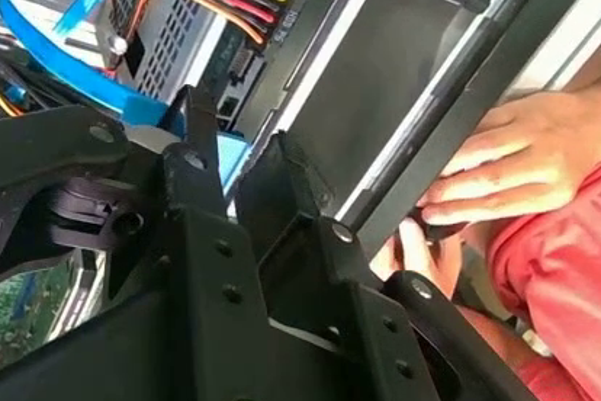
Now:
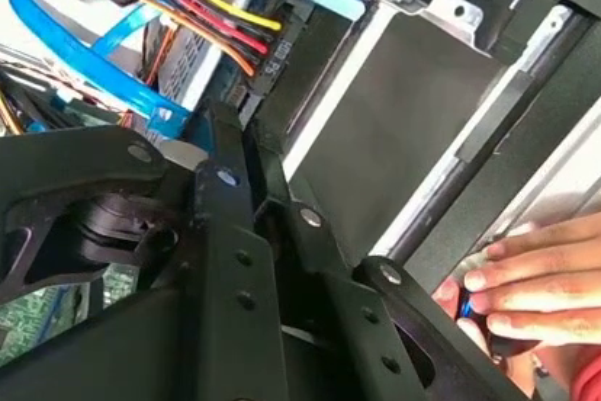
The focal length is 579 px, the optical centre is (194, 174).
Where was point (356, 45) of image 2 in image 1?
[347, 5]
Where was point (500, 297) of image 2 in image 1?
[437, 190]
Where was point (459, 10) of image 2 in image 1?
out of view
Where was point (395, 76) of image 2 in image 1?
hidden
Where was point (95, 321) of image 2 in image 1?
on the gripper
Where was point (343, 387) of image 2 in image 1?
on the gripper
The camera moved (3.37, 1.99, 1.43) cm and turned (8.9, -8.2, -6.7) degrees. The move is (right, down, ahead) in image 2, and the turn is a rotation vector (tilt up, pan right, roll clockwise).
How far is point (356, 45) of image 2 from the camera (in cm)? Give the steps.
Same point in image 1: (347, 5)
Lens distortion: small
Without the rotation = (347, 5) rotated by (-8.9, 8.2, 6.7) degrees = (448, 117)
Disparity in x = 448 - 356 = 92 px
Pixels from centre = 448 - 194 = 254 px
Depth = (focal length × move right - pixels from centre × move ahead) / disparity = (579 × 3.37 - 254 × 1.43) / 92 = (1951.23 - 363.22) / 92 = 1588.01 / 92 = 17.3 cm
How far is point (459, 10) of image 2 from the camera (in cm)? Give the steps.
Same point in image 1: out of view, so can't triangulate
Depth by eye ≈ 16.6 cm
